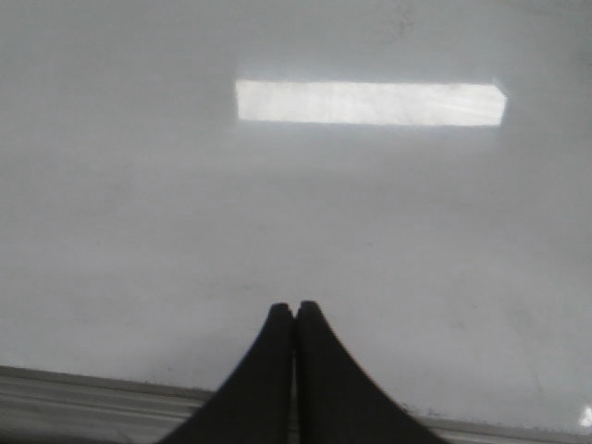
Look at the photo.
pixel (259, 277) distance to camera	176 mm
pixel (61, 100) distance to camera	194 mm
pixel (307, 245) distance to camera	177 mm
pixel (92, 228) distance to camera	182 mm
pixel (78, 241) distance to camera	181 mm
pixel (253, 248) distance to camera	177 mm
